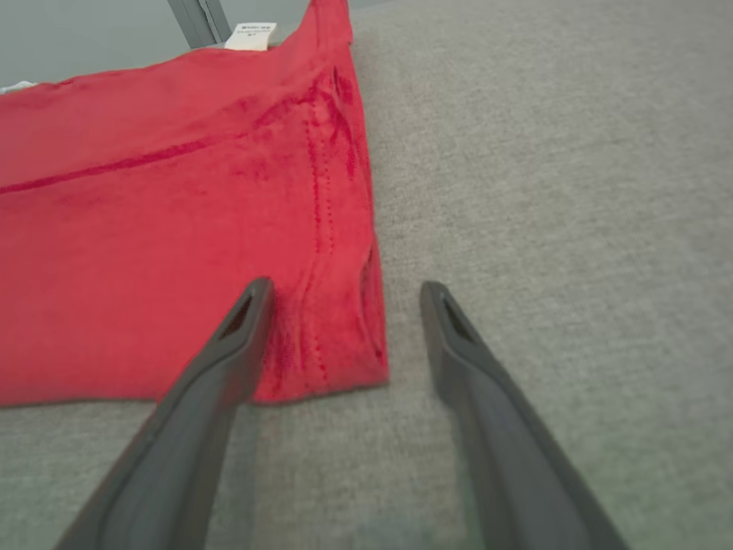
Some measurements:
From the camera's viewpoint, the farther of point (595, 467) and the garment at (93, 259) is the garment at (93, 259).
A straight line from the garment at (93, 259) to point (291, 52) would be 13.4 centimetres long.
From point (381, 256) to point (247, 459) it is 6.3 centimetres.
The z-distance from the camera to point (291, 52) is 18.3 centimetres.
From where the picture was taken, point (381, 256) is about 11.2 centimetres away.
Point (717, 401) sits 8.1 centimetres from the camera.
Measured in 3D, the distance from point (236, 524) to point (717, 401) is 10.6 centimetres.
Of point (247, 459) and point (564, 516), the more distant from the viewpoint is point (247, 459).
